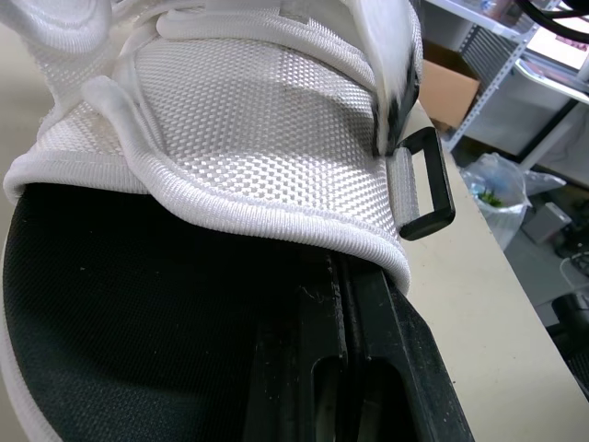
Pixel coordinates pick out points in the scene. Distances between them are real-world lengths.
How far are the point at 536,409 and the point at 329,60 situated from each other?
134 mm

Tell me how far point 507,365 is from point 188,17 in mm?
157

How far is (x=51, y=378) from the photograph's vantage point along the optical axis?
6.9 centimetres

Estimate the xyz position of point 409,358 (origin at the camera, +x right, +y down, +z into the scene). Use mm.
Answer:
(18, 22, 57)

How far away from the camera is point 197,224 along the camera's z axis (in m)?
0.061

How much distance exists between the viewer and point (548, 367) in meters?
0.140

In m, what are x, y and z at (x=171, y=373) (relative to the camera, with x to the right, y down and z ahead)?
(-0.027, 0.034, 0.079)

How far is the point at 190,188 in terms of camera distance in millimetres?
63

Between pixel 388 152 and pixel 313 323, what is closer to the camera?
pixel 313 323

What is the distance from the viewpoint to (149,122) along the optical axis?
7.3cm

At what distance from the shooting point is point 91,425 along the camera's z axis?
0.068 metres

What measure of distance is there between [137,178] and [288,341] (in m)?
0.040

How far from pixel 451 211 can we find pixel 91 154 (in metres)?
0.079

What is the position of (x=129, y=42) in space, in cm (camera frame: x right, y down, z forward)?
(-4.7, -5.1, 10.1)

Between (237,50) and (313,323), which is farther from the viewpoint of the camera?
(237,50)

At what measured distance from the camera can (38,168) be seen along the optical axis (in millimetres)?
75

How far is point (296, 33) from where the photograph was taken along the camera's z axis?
8.8 cm

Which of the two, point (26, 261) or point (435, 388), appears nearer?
point (435, 388)

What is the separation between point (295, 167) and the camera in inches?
2.79

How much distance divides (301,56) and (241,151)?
0.121ft

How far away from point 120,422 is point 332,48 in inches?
3.77
